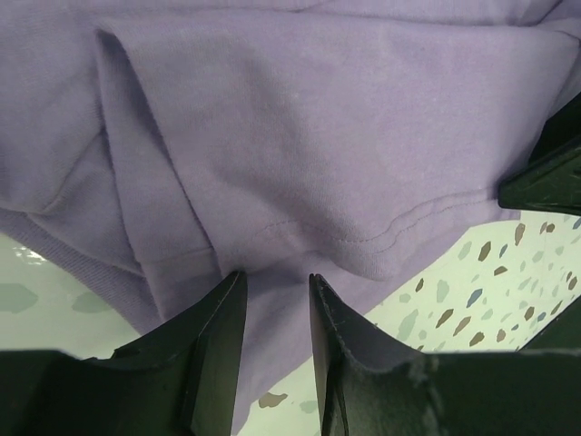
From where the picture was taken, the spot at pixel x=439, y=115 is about 159 millimeters away.
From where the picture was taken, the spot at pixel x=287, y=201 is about 130 millimeters away.
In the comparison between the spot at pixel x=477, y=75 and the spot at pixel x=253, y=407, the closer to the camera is the spot at pixel x=477, y=75.
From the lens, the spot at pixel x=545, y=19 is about 182 millimeters away.
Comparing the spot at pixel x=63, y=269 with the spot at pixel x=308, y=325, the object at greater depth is the spot at pixel x=308, y=325.
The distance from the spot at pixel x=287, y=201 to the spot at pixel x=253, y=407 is 136 millimeters.
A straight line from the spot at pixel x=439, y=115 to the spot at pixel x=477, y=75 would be 24 millimeters long.
